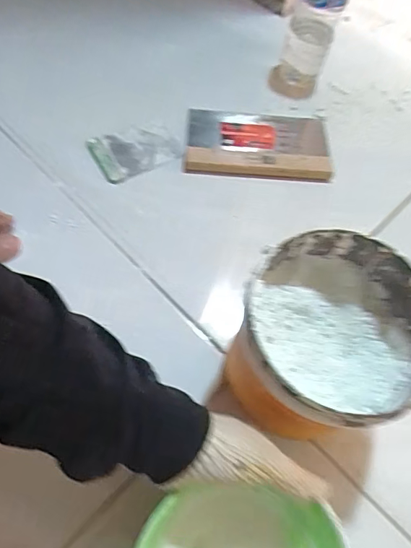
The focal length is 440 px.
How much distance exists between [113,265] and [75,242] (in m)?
0.057

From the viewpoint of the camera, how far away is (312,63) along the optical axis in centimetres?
63.8

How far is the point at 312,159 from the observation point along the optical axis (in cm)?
59.6

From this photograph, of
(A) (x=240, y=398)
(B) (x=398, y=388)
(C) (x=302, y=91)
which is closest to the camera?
(B) (x=398, y=388)

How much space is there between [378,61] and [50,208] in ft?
1.991

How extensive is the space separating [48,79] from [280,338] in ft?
2.275

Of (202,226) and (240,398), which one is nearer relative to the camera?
(240,398)

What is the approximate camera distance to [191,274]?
0.519 meters

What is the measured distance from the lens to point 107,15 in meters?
0.635

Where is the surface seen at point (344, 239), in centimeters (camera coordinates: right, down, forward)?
(12.0, -3.0, 37.5)

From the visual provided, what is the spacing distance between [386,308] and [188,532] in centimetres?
26.1

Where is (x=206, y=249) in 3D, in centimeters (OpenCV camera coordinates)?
(0.1, -3.0, 53.2)

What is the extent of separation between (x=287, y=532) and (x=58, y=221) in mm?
417

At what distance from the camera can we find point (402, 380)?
1.198 feet

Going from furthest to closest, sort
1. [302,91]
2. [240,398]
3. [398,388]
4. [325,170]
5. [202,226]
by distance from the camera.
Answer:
[302,91] → [325,170] → [202,226] → [240,398] → [398,388]

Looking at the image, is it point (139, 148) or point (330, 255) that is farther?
point (139, 148)

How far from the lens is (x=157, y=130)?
0.622 m

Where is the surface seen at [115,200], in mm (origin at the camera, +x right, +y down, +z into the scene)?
(-115, -94, 556)

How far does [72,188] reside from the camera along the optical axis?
22.21 inches

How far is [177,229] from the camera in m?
0.532

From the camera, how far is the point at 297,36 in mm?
633

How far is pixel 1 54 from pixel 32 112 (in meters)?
0.110

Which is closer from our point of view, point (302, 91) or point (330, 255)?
point (330, 255)
